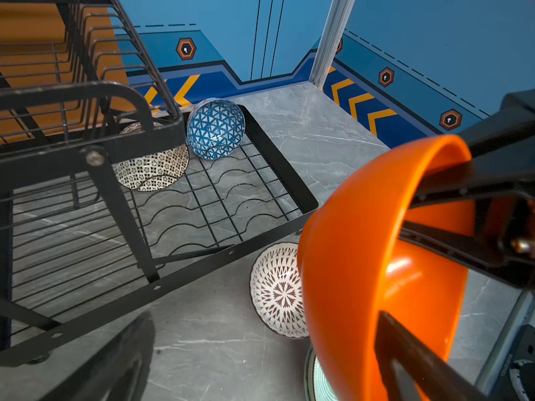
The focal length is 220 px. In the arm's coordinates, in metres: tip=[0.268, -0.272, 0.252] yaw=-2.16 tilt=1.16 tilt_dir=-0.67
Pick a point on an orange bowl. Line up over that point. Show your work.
Orange bowl: at (367, 273)
Spot straight below the gripper: (226, 371)
Offset right in the picture ≈ 0.018 m
Offset up in the picture ≈ 0.002 m
Picture right, in the arm's axes = (cos(yaw), sin(yaw)) = (cos(-2.16), sin(-2.16)) = (-0.556, -0.831)
Picture up, in the arm's axes = (-sin(yaw), cos(yaw)) = (0.831, -0.556)
Move = offset right * picture right + offset up * picture up = 0.018 * (-0.556, -0.831) + 0.002 * (0.831, -0.556) = (-0.008, -0.016) m
Target = tip + move = (0.268, -0.272) + (-0.008, -0.016) = (0.260, -0.288) m
Distance to move = sqrt((-0.008)^2 + (-0.016)^2) = 0.018 m
Lined up before the move (within 0.02 m)? 0.018 < 0.02, so yes
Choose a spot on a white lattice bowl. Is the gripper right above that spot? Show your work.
White lattice bowl: at (276, 281)
Spot straight below the gripper: (226, 371)
Offset right in the picture ≈ 0.062 m
Offset up in the picture ≈ 0.102 m
Picture right, in the arm's axes = (cos(yaw), sin(yaw)) = (cos(-2.16), sin(-2.16)) = (-0.556, -0.831)
Picture up, in the arm's axes = (-sin(yaw), cos(yaw)) = (0.831, -0.556)
Move = offset right * picture right + offset up * picture up = 0.062 * (-0.556, -0.831) + 0.102 * (0.831, -0.556) = (0.050, -0.108) m
Target = tip + move = (0.268, -0.272) + (0.050, -0.108) = (0.318, -0.380) m
Distance to move = sqrt(0.050^2 + (-0.108)^2) = 0.119 m
Lined up (within 0.02 m)? 0.119 >= 0.02, so no
